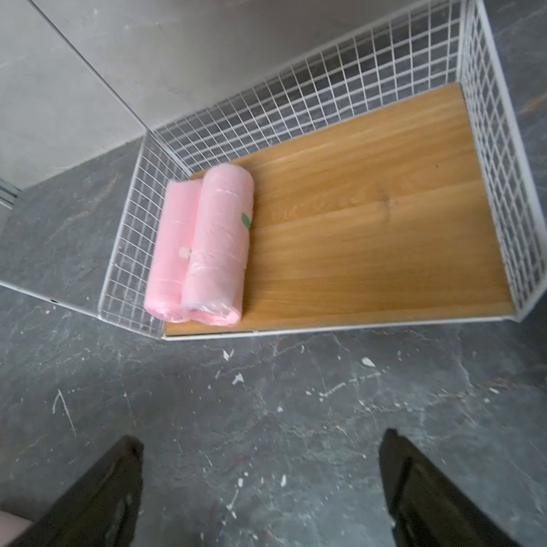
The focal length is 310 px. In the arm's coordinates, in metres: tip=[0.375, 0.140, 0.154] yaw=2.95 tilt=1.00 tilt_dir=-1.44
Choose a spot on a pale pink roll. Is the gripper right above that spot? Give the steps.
Pale pink roll: at (221, 245)
Spot straight below the gripper: (360, 444)
Offset right in the image ≈ -0.085 m
Offset up in the image ≈ 0.134 m
Image right, in the arm's axes = (cos(yaw), sin(yaw)) = (cos(2.95), sin(2.95)) = (-0.982, 0.190)
Image up, in the arm's axes = (-sin(yaw), cos(yaw)) = (-0.190, -0.982)
Move = offset right * image right + offset up * image up = -0.085 * (-0.982, 0.190) + 0.134 * (-0.190, -0.982) = (0.058, -0.148) m
Target = tip + move = (0.375, 0.140) + (0.058, -0.148) = (0.433, -0.008) m
Length of the move = sqrt(0.058^2 + (-0.148)^2) = 0.159 m
Lined up (within 0.02 m)? 0.159 >= 0.02, so no
